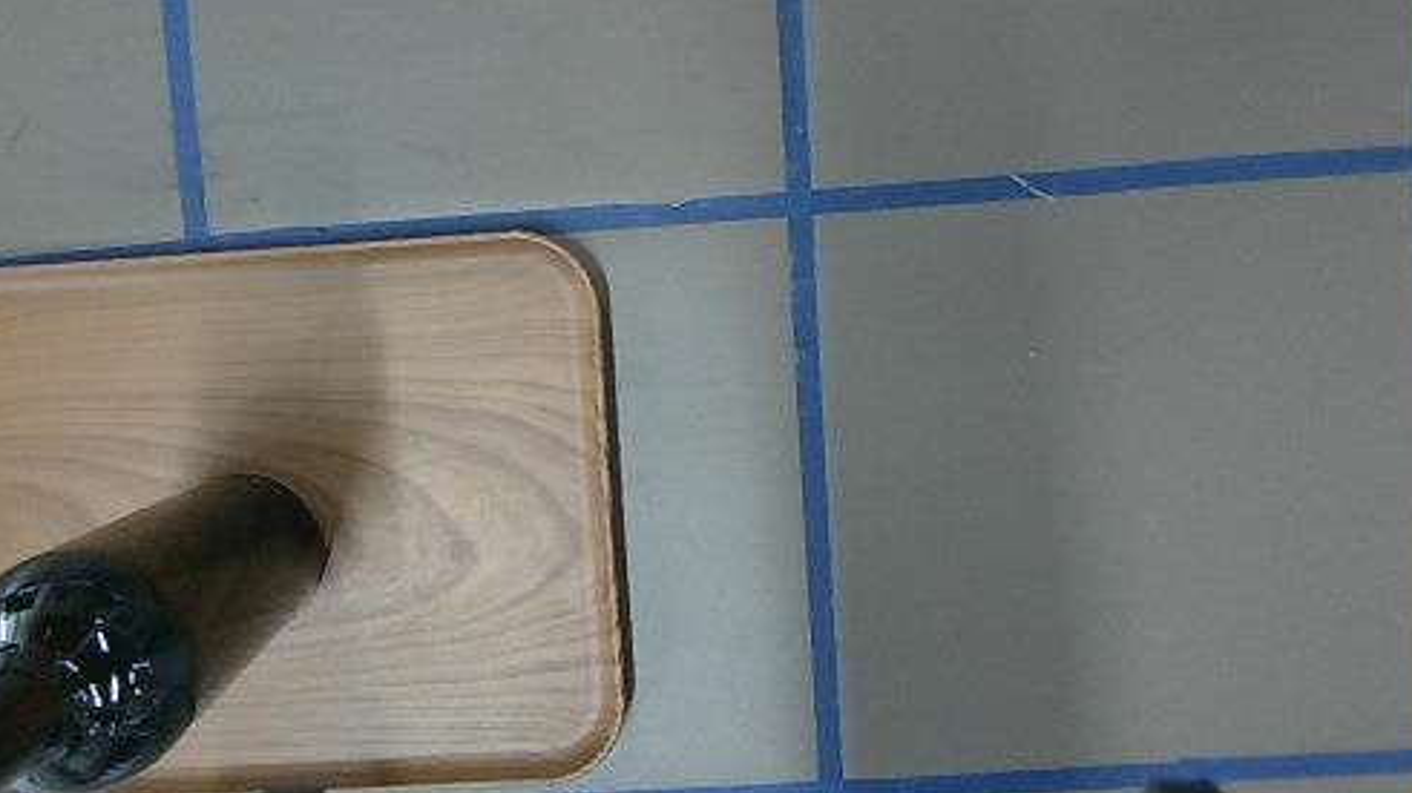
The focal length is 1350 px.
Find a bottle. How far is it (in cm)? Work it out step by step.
Location: (87, 653)
Endpoints: (14, 570), (110, 782)
Apparent span = √((110 - 14)² + (782 - 570)²) = 233 px
True span ≈ 6.7 cm
Depth = focal length × true span / apparent span = 1350 × 6.7 / 233 = 38.8 cm
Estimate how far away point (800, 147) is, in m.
0.524
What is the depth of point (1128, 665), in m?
0.534
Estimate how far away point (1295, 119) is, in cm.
51.3
